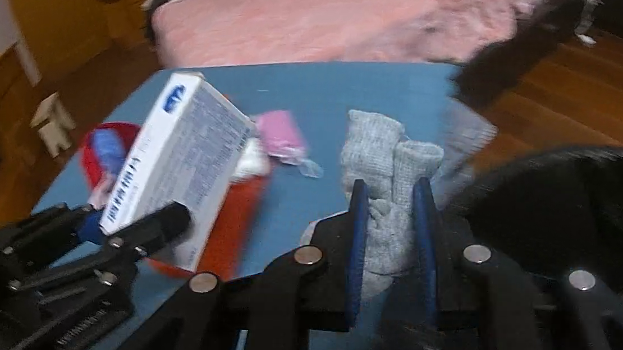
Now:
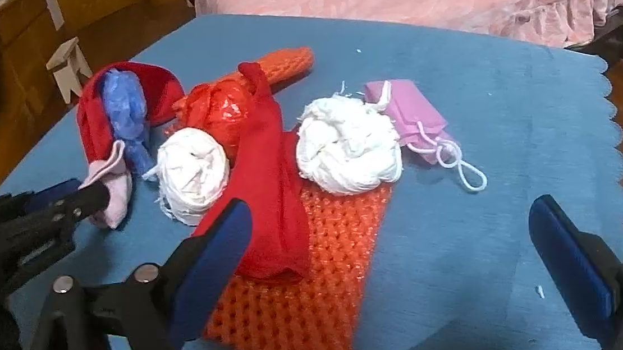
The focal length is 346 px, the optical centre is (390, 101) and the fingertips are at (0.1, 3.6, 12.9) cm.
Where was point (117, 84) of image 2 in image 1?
[101, 138]
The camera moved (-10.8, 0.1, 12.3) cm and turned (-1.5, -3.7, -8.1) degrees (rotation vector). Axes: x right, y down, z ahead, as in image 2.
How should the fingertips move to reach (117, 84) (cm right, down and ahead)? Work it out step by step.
In image 1: (101, 138)
Lens distortion: too large to triangulate
Depth ≈ 19.5 cm
Right of the camera ≈ -20.1 cm
Down from the camera ≈ -1.3 cm
Offset = (right, down, depth) - fingertips = (-20.1, -1.3, 19.5) - (0.1, 3.6, 12.9) = (-20.2, -4.9, 6.6) cm
Would the fingertips close on that exact spot? no
